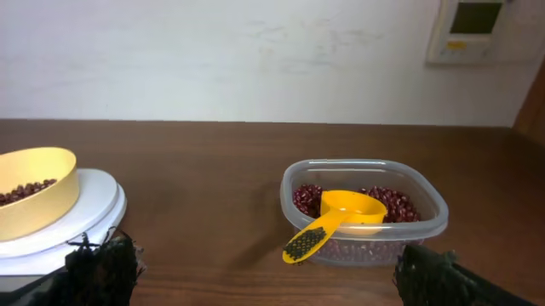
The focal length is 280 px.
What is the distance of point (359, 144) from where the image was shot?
53.9 centimetres

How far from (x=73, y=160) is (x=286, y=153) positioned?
0.320 meters

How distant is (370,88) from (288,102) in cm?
17.6

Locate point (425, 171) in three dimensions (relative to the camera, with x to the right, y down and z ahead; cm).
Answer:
(25.9, 3.1, 45.9)

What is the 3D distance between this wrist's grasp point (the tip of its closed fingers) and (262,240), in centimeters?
24.0

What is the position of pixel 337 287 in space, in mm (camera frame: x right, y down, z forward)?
(67, 134, 272)

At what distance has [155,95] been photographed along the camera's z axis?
60.0cm

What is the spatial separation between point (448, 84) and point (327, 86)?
0.256 meters

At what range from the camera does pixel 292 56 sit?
559 millimetres

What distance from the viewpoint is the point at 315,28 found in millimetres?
533

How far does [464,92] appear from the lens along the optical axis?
23.19 inches

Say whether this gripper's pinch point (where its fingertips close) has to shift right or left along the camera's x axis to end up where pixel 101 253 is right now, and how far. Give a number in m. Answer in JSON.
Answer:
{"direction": "left", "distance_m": 0.047}

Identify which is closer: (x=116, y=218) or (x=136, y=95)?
(x=116, y=218)

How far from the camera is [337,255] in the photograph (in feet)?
0.895

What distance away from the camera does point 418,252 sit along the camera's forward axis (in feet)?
0.276

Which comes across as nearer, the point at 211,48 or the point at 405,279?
the point at 405,279

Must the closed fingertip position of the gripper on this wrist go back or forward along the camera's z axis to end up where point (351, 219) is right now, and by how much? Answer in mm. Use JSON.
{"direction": "forward", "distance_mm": 158}

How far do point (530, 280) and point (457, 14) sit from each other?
45.5 centimetres

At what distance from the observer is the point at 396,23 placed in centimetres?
52.6

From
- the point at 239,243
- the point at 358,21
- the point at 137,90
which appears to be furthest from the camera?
the point at 137,90

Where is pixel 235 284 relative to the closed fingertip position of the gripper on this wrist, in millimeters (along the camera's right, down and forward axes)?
(-34, 96, 179)

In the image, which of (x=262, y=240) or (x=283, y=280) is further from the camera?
(x=262, y=240)

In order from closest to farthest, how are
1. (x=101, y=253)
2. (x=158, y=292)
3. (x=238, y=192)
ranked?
(x=101, y=253) → (x=158, y=292) → (x=238, y=192)

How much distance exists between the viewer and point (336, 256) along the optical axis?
0.275 meters

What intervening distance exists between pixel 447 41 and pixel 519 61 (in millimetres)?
166

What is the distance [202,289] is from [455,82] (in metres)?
0.620

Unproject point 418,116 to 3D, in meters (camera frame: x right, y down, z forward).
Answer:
(0.333, -0.080, 0.618)
